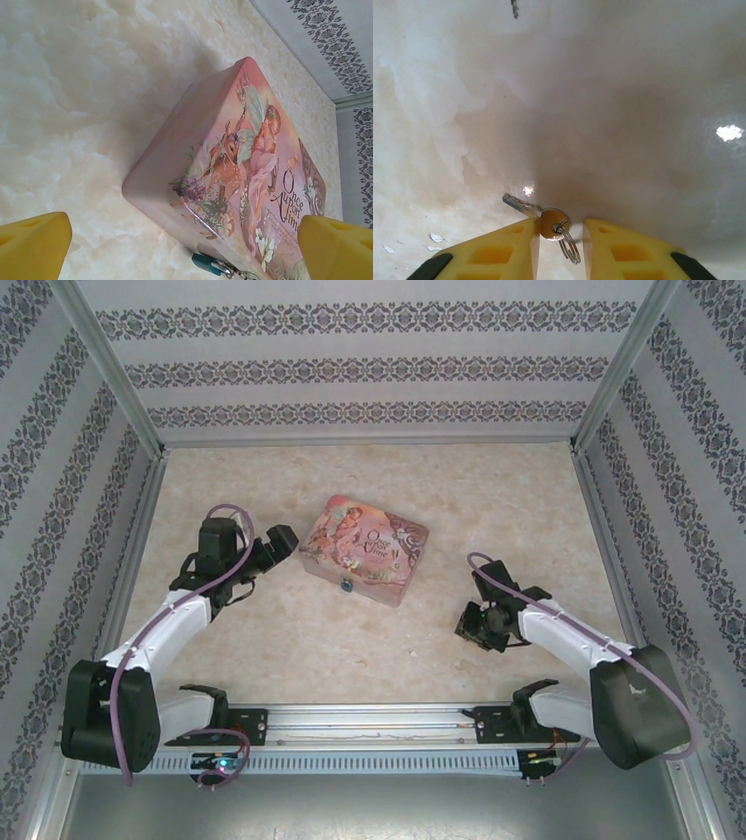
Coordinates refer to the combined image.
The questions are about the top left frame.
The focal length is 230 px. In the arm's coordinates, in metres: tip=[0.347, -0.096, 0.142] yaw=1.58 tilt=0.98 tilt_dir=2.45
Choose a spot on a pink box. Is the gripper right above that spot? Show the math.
Pink box: pixel (233, 169)
Where the gripper would land: (74, 210)
Offset right in the picture ≈ 0.093 m
Offset up in the picture ≈ 0.033 m
Picture right, in the arm's axes = (cos(yaw), sin(yaw)) = (cos(1.58), sin(1.58)) = (-0.009, 1.000)
Picture up, in the arm's axes = (-sin(yaw), cos(yaw)) = (-1.000, -0.009)
Move = offset right * picture right + offset up * picture up = 0.093 * (-0.009, 1.000) + 0.033 * (-1.000, -0.009) = (-0.034, 0.093) m
New position = tip + move = (0.347, -0.096) + (-0.034, 0.093) = (0.313, -0.003) m
Length of the move = sqrt((-0.034)^2 + 0.093^2) = 0.099 m
Lined up (within 0.02 m)? 0.099 >= 0.02, so no
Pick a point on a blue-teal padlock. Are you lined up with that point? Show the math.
Blue-teal padlock: pixel (205, 262)
Where the gripper would land: (74, 210)
Offset right in the picture ≈ 0.124 m
Offset up in the picture ≈ -0.055 m
Picture right, in the arm's axes = (cos(yaw), sin(yaw)) = (cos(1.58), sin(1.58)) = (-0.009, 1.000)
Picture up, in the arm's axes = (-sin(yaw), cos(yaw)) = (-1.000, -0.009)
Move = offset right * picture right + offset up * picture up = 0.124 * (-0.009, 1.000) + (-0.055) * (-1.000, -0.009) = (0.054, 0.124) m
New position = tip + move = (0.347, -0.096) + (0.054, 0.124) = (0.401, 0.028) m
Length of the move = sqrt(0.054^2 + 0.124^2) = 0.135 m
Lined up (within 0.02 m)? 0.135 >= 0.02, so no
